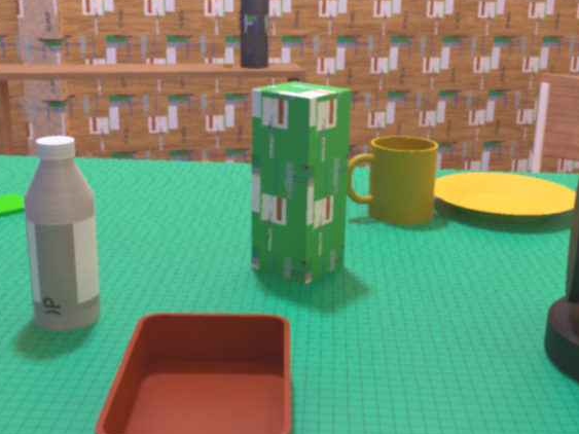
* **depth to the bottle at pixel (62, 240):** 25.7 inches
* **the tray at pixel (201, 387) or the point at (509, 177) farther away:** the point at (509, 177)
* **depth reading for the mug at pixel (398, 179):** 37.1 inches
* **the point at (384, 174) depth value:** 37.4 inches
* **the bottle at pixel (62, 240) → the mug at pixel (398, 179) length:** 17.1 inches
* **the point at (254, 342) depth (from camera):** 24.3 inches
